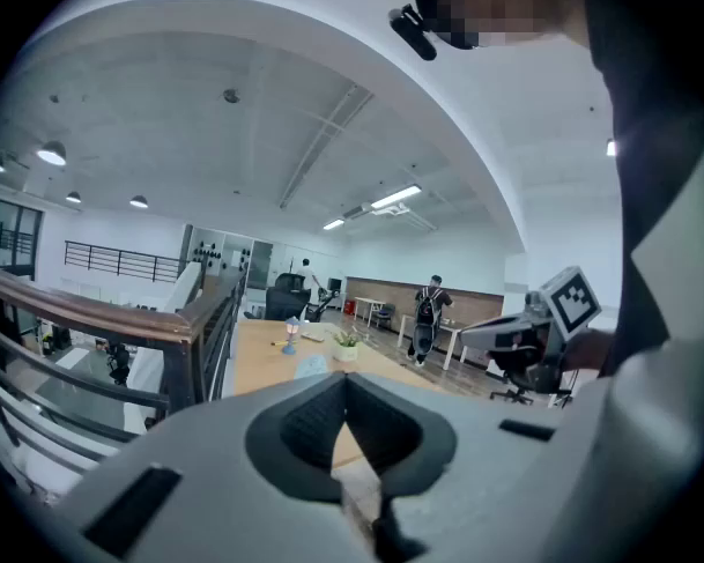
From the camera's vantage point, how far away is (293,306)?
1781mm

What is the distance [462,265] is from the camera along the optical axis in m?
3.370

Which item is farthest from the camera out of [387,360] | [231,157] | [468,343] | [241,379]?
[231,157]

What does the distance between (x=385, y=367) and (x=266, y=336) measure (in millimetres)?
715

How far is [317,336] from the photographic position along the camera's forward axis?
1130 mm

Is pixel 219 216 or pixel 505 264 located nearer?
pixel 505 264

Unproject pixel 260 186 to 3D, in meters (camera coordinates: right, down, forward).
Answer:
(-2.636, -2.783, 4.367)

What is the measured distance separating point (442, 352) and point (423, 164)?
12.313ft

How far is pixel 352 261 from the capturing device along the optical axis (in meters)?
6.373

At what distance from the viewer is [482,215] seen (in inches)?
122.45

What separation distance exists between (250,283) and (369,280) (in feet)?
13.602

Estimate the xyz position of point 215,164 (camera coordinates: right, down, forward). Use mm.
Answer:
(-3334, -2918, 3147)

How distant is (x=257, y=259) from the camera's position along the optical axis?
18.553 ft

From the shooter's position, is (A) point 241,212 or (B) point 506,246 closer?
(B) point 506,246

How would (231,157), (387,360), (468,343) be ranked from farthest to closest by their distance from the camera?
(231,157)
(387,360)
(468,343)

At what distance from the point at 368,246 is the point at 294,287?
4495 millimetres

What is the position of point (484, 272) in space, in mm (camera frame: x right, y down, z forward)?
(2639, -194, 2997)

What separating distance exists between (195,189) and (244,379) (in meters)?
6.286

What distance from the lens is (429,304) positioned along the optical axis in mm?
2524

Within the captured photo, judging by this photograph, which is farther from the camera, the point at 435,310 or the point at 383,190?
the point at 383,190

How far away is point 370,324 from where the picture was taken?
16.317ft

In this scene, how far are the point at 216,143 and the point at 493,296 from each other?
20.537 feet

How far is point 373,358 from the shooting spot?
3.125ft
